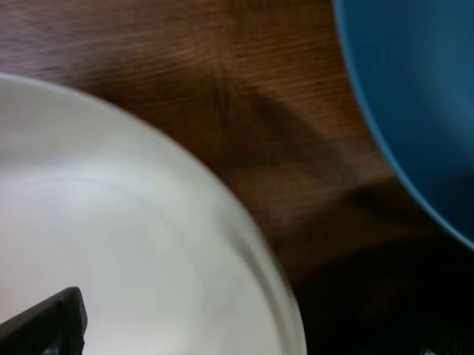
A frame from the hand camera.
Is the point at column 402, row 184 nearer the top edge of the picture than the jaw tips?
Yes.

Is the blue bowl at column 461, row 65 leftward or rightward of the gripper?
Pretty sure it's right.

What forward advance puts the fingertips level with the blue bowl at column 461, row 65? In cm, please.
Something like 6.0 cm.

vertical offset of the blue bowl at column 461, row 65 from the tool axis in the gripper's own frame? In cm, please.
It's 6.0 cm up.

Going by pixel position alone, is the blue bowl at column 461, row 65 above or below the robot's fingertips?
In the image, the blue bowl at column 461, row 65 is above the robot's fingertips.

